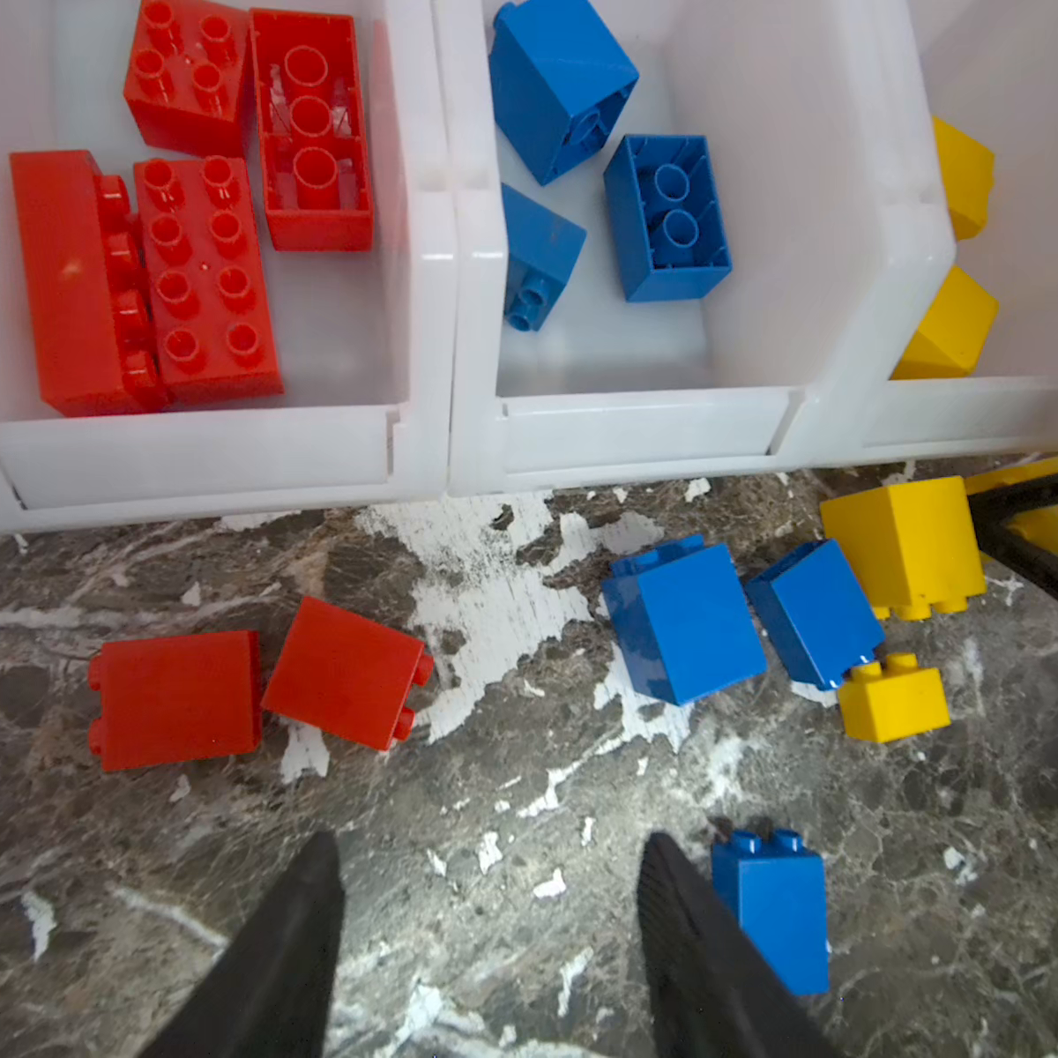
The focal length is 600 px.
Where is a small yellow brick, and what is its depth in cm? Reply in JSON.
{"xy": [893, 703], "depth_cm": 20.9}
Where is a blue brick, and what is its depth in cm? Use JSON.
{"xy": [659, 178], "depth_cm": 21.0}
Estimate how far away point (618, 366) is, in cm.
21.9
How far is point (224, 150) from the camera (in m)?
0.191
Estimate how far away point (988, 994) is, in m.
0.219
